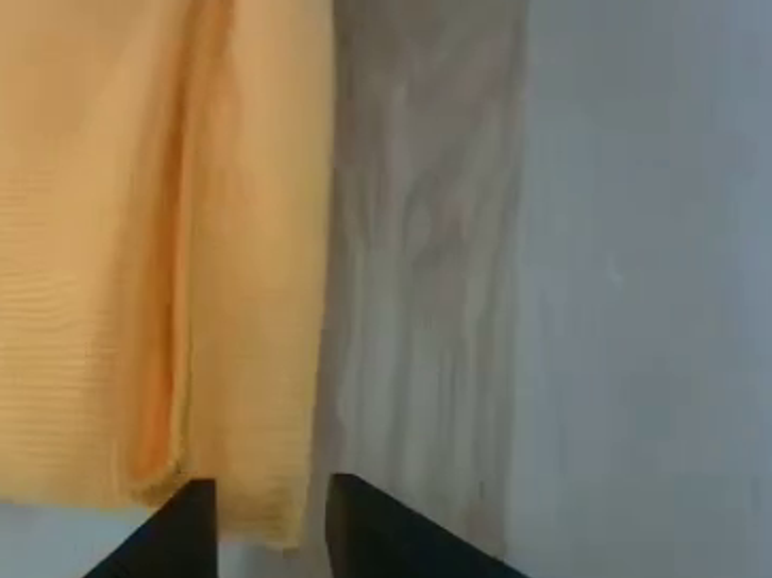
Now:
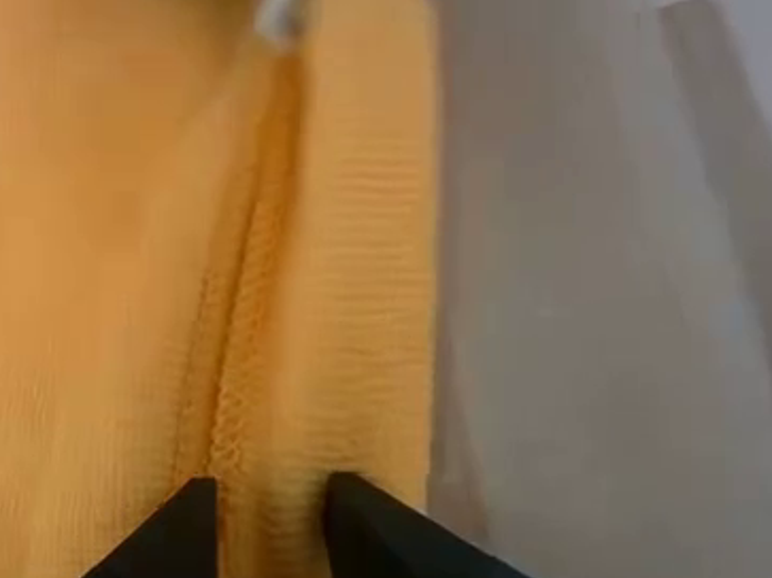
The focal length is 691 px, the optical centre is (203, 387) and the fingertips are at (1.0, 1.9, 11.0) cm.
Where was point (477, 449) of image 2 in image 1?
[516, 393]
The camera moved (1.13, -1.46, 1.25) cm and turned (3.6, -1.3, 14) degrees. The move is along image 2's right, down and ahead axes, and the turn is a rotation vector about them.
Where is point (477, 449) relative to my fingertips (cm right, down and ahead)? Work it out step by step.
Same point in image 1: (516, 393)
Lens distortion: small
Without the rotation = (516, 393) rotated by (-3.6, 1.3, -14) degrees = (532, 358)
Shift in y = 358 - 449 = -91 px
Pixels from centre = 358 - 387 = -29 px
Depth = (focal length × move down - pixels from centre × move ahead) / shift = (691 × (-1.46) - (-29) × 1.25) / (-91) = (-1008.86 - (-36.25)) / (-91) = -972.61 / (-91) = 10.7 cm
Right of the camera = (x - centre x) × depth / focal length = (477 - 203) × 10.7 / 691 = 4.2 cm
Down from the camera = (y - centre y) × depth / focal length = (449 - 387) × 10.7 / 691 = 1.0 cm
From the fingertips = (right, down, depth) - fingertips = (4.2, 1.0, 10.7) - (1.0, 1.9, 11.0) = (3.2, -0.9, -0.3) cm
Between the fingers? maybe
